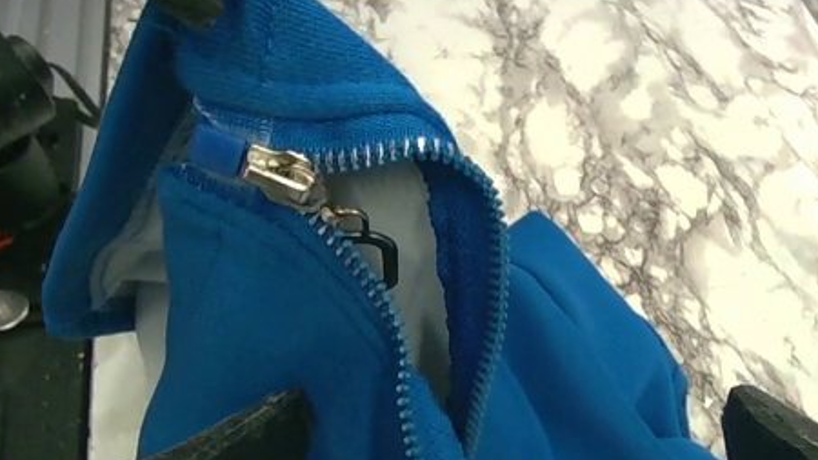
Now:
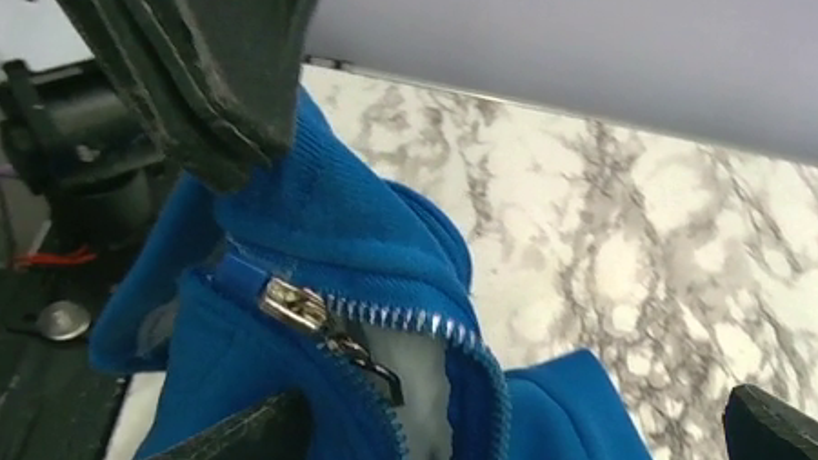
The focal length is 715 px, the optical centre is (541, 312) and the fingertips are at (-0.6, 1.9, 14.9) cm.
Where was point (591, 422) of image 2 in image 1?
[561, 281]
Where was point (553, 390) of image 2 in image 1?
[518, 259]
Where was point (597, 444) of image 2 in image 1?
[569, 299]
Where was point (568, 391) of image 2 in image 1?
[531, 257]
